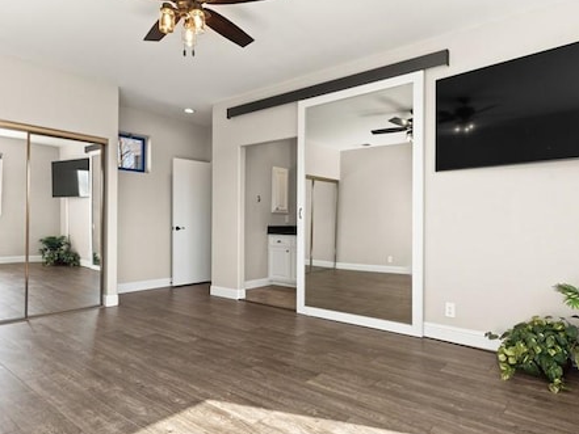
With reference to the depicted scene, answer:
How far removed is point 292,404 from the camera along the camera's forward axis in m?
2.20

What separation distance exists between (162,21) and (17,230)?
2.95m

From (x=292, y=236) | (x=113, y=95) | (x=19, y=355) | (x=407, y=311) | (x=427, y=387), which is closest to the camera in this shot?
(x=427, y=387)

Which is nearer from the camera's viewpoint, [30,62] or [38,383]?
[38,383]

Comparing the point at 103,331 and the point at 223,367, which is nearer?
the point at 223,367

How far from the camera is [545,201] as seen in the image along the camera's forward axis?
9.69 feet

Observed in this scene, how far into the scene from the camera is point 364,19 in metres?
3.23

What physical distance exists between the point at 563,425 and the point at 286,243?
4240 mm

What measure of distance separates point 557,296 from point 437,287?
91 cm

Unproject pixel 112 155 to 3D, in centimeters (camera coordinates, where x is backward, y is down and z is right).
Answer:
(-485, -77, -223)

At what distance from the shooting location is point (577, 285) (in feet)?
9.13

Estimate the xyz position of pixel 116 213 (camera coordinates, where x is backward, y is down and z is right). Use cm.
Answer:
(-484, -4, -219)

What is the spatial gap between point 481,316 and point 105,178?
14.6ft

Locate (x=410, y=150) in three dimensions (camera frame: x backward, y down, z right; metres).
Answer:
(-3.70, -0.65, 1.18)

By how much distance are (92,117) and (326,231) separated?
3.14 meters

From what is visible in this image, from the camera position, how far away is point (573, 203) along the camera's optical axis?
2.84 m

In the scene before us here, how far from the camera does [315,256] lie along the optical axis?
4440mm

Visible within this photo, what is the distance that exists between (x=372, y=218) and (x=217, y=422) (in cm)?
264

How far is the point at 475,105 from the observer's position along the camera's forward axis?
10.6 feet

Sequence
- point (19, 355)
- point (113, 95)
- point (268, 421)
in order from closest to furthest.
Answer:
point (268, 421), point (19, 355), point (113, 95)

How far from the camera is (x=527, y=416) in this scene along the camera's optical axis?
6.74 ft

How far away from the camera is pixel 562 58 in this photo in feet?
9.32

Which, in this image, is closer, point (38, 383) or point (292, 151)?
point (38, 383)
